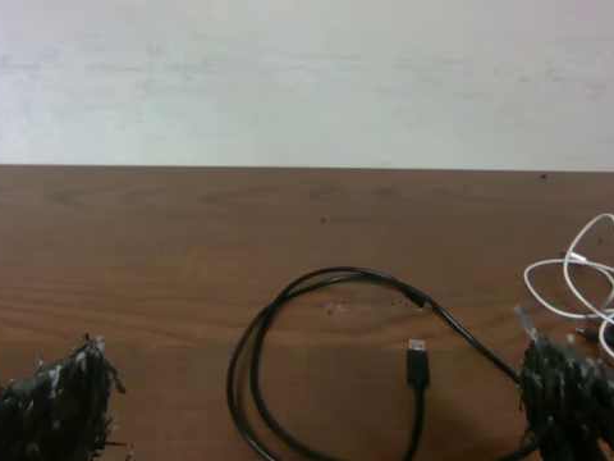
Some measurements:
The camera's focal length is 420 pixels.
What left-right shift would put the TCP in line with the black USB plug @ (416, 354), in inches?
Right 3.2 inches.
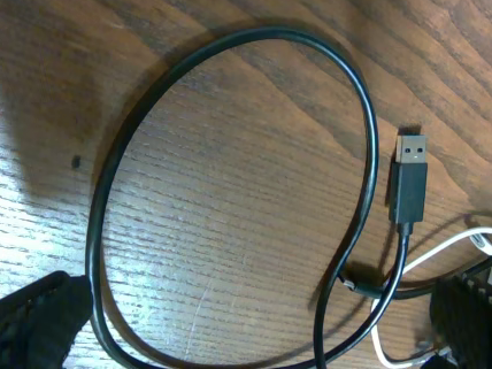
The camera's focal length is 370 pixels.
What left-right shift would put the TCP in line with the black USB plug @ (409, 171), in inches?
Right 2.6 inches.
